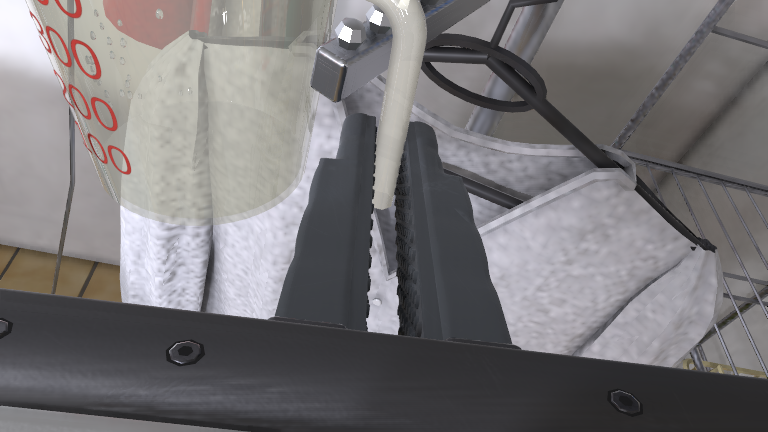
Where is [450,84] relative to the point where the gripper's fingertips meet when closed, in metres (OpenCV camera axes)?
(0.042, -0.060, 0.153)

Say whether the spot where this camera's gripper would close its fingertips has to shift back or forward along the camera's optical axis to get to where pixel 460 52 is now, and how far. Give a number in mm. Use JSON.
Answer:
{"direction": "forward", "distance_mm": 135}

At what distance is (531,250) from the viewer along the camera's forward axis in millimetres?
408

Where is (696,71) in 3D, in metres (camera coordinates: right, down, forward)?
(0.623, -0.288, 1.111)

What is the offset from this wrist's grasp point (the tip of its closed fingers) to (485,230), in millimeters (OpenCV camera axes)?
(76, 36, 212)

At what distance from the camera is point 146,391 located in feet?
0.21

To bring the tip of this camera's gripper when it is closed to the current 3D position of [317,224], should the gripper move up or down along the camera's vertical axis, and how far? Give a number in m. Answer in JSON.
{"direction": "down", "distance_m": 0.027}

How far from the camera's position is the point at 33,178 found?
1.40 meters

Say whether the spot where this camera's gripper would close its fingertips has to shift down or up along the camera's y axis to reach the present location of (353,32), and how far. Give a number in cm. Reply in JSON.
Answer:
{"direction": "up", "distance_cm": 3.0}

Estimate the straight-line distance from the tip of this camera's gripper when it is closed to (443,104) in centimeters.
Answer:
101.5

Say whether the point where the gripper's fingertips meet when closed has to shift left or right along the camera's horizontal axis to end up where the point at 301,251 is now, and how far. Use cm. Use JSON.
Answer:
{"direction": "left", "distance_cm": 1.8}

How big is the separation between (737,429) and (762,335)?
110.4 cm

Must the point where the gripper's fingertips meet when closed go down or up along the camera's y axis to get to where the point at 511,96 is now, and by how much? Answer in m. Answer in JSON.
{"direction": "up", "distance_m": 0.069}

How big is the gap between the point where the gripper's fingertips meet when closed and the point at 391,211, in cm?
28.5

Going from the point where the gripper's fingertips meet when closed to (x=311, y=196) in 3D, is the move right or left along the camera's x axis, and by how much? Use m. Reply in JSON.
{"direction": "left", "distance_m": 0.019}

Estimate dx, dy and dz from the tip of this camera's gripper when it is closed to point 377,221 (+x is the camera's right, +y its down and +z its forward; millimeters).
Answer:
(-6, 30, 247)

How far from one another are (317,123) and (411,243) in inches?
10.77

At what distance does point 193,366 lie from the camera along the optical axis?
6.9cm

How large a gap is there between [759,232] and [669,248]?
80.4cm

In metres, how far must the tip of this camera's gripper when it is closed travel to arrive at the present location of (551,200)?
0.21
